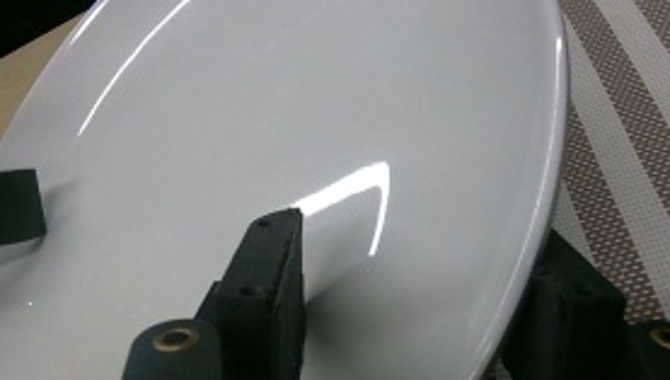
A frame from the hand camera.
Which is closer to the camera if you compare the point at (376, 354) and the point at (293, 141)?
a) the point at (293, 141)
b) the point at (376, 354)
b) the point at (376, 354)
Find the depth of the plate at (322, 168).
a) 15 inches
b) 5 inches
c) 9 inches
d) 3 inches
b) 5 inches
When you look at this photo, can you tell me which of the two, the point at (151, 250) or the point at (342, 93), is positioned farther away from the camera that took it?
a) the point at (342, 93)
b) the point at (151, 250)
b) the point at (151, 250)
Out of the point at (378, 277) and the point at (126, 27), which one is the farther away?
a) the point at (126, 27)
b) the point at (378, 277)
a) the point at (126, 27)
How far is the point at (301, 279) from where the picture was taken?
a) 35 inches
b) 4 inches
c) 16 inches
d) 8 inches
b) 4 inches
